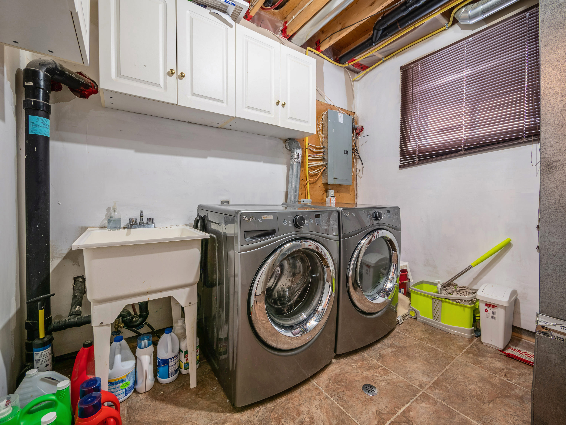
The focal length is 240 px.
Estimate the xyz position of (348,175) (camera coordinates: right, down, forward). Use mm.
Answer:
(811, -463, 2975)

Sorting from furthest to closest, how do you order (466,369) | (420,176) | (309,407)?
(420,176) > (466,369) > (309,407)

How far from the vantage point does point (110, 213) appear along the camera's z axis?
1.70m

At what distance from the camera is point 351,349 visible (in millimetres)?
1696

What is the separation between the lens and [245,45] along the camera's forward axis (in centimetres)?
183

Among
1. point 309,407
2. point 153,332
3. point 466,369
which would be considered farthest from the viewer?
point 153,332

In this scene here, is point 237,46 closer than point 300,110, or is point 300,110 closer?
point 237,46

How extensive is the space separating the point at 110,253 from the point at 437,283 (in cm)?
255

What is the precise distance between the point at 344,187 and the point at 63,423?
2.99 meters

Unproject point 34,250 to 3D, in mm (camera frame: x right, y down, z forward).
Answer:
(-1354, 206, 1310)

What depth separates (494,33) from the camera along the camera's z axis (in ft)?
6.78

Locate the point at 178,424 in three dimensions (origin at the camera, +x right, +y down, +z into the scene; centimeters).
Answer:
(-51, 102, 117)

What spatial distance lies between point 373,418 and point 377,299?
2.48 feet

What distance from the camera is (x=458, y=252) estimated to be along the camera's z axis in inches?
91.0

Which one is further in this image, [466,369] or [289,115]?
[289,115]

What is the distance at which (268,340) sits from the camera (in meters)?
1.25

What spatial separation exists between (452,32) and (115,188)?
332cm

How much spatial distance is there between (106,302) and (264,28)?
2.71 metres

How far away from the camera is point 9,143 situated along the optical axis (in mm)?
1233

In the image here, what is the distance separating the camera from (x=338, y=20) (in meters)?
2.52

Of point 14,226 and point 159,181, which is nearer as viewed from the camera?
point 14,226

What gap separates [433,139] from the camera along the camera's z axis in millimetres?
2486

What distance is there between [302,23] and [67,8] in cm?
200
